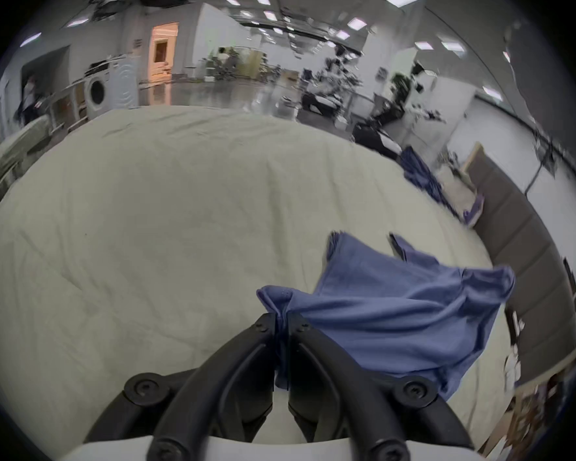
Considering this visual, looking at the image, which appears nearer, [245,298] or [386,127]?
[245,298]

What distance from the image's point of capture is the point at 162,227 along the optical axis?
0.716 feet

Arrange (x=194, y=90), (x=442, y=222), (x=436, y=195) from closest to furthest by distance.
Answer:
(x=442, y=222) < (x=436, y=195) < (x=194, y=90)

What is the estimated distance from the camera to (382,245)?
325mm

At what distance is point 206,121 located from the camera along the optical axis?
0.506 m

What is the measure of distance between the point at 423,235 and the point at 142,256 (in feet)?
1.903

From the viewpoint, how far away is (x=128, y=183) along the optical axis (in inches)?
9.79

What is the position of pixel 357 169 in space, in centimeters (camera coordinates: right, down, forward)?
(21.6, -19.1, 53.3)

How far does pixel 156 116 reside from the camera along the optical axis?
48.0cm

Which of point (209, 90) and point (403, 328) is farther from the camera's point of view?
point (209, 90)

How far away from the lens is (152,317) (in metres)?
0.144

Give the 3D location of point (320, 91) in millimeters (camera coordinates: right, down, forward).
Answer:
(699, -2838, 3085)

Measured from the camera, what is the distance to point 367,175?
53.1cm

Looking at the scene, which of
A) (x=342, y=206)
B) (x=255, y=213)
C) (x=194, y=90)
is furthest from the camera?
(x=194, y=90)

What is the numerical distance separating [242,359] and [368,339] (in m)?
0.163

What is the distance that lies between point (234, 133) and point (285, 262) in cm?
43.2

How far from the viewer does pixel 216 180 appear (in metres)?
0.313

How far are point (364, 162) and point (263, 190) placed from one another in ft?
1.497

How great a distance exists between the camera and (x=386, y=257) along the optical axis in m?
0.274

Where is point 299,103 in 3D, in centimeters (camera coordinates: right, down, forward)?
(26.6, -269.7, 336.6)

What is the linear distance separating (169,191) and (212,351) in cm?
25.3

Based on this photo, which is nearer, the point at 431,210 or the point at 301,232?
the point at 301,232

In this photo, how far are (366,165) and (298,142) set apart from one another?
25.1cm
